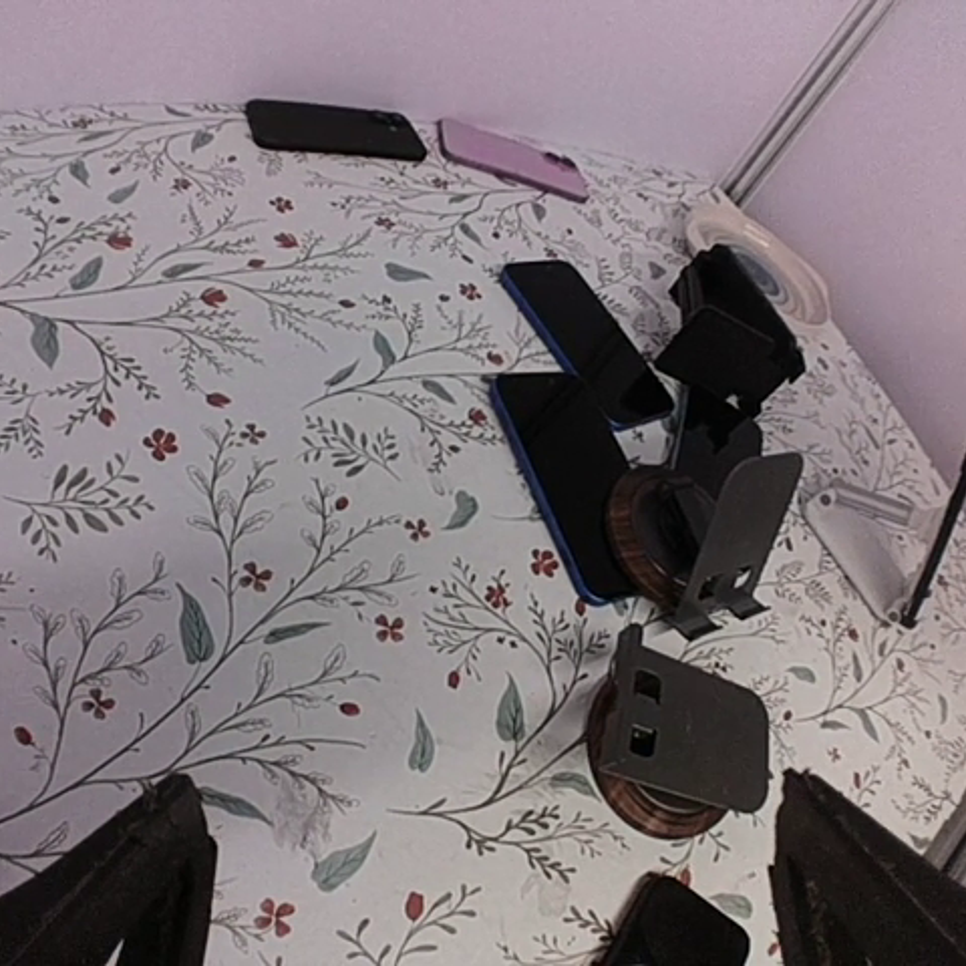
Input: Is the gripper going to be short of the blue-edged phone at (568,453) even after moving 45 centimetres in the direction it points?
Output: nope
Input: Does the blue-edged phone at (568,453) appear on the right-hand side relative to the gripper?
Output: yep
